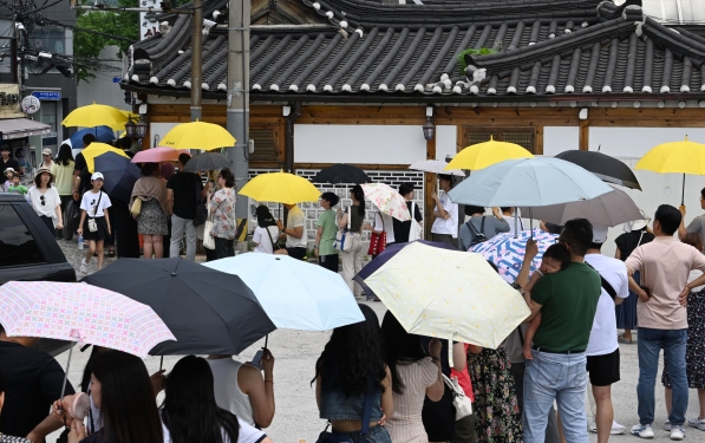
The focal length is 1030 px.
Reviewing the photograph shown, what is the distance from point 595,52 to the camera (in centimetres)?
1823

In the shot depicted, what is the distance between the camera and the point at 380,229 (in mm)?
14491

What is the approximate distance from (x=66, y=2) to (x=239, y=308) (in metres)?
48.7

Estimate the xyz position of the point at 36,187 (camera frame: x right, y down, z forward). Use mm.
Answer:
(-4889, -529, 15920)

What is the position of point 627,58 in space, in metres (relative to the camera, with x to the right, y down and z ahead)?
(4.81, -2.85, 18.00)

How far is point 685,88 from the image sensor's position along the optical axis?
16729 mm

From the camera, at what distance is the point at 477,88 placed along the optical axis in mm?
17005

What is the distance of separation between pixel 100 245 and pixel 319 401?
10748mm

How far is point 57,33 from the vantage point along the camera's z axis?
49523 millimetres

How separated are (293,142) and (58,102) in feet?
115

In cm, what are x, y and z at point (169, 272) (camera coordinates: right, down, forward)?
(-87, 24, 490)

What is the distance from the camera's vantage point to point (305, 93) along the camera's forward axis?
57.9 feet

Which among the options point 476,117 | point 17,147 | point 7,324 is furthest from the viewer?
point 17,147

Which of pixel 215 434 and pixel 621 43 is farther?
pixel 621 43

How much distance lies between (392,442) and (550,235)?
2.47m

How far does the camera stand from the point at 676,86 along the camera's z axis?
1689cm

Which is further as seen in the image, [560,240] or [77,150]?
[77,150]

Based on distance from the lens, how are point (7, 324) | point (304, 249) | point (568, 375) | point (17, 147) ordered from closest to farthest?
point (7, 324) → point (568, 375) → point (304, 249) → point (17, 147)

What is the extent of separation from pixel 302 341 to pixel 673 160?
461cm

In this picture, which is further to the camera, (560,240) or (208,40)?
(208,40)

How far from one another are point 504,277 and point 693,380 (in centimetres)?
253

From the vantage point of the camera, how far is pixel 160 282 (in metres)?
4.82

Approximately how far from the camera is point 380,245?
14527 mm
